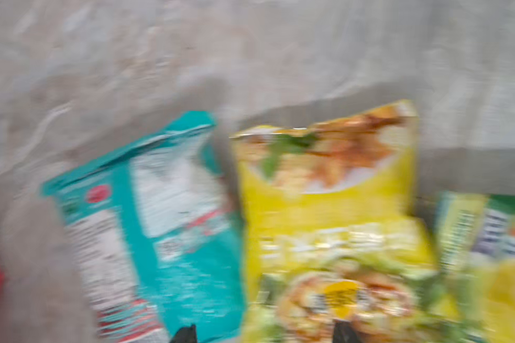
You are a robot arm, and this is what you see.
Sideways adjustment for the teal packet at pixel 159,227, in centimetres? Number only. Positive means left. 7
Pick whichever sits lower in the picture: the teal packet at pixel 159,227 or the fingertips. the fingertips
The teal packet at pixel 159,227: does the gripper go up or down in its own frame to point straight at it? down
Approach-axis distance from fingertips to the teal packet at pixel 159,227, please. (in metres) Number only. 0.13
